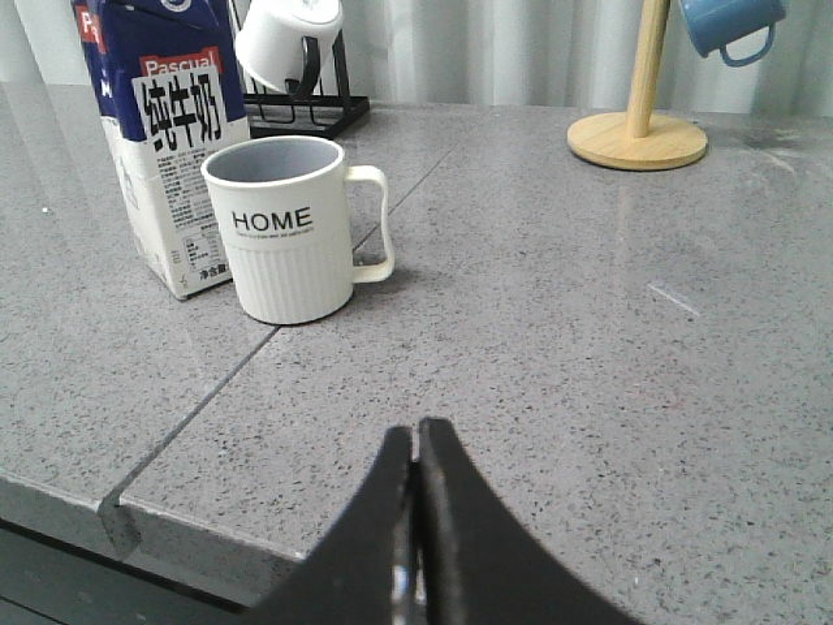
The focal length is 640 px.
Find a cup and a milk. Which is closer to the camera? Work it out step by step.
Cup: pixel (284, 228), depth ~ 35.2 cm
Milk: pixel (171, 156), depth ~ 38.9 cm
Compare the depths: 35.2 < 38.9
Closer: cup
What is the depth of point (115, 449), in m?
0.311
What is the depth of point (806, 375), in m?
0.322
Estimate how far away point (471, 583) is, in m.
0.067
